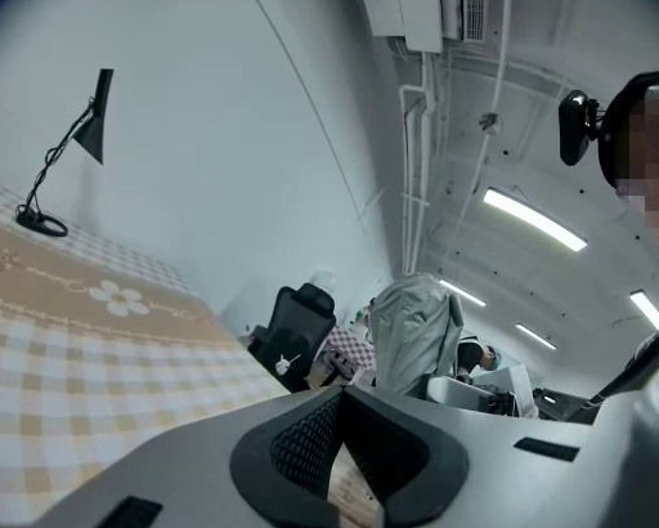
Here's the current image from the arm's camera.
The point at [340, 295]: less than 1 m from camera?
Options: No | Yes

No

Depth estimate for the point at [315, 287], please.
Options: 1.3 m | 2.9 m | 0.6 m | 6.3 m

1.3 m

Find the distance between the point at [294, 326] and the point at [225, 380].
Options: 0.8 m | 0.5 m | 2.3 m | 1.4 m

0.8 m

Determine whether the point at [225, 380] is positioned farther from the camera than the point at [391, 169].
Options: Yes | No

No

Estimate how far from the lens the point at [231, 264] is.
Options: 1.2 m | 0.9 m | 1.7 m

1.2 m

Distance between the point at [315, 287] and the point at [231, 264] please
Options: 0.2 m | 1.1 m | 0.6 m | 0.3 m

0.6 m

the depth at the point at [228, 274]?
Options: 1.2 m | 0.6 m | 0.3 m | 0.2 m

1.2 m

